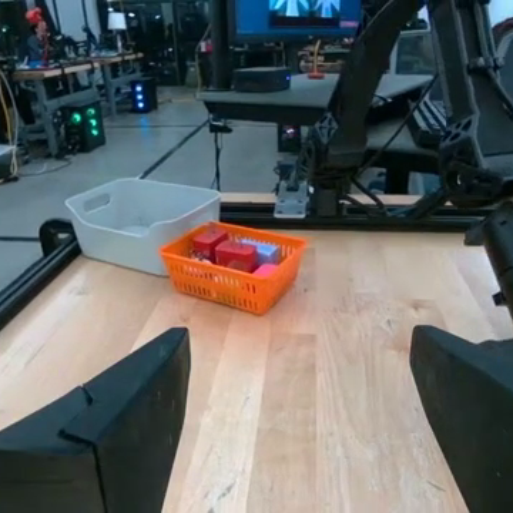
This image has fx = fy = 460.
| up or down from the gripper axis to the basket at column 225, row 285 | Down |
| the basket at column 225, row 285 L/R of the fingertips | Left |
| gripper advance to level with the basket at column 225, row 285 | 15 in |
